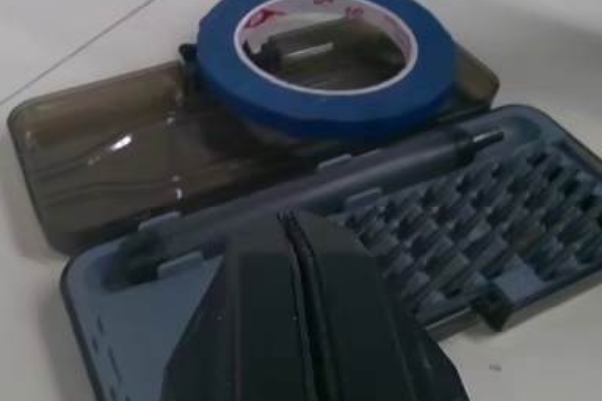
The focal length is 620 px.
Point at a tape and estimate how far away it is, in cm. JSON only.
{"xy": [384, 110], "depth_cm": 23.4}
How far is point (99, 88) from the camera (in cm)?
26.3
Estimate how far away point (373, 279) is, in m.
0.073
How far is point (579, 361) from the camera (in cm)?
19.1
